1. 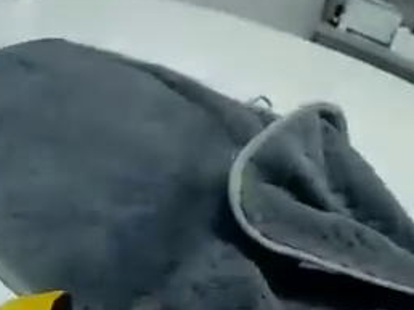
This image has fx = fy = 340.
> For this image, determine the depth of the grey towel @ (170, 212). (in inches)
9.1 in.
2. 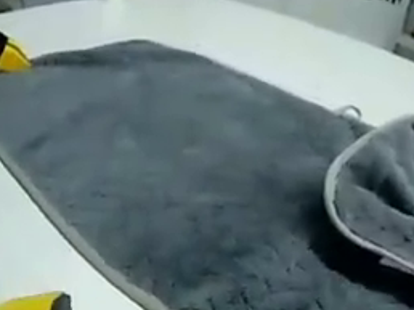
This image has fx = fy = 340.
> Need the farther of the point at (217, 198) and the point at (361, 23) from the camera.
The point at (361, 23).
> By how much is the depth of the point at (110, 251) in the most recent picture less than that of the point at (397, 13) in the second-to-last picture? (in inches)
64.9 in.
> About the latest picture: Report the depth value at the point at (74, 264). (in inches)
7.4 in.
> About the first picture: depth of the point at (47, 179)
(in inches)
9.1 in.
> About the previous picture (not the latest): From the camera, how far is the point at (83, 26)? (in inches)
23.5 in.
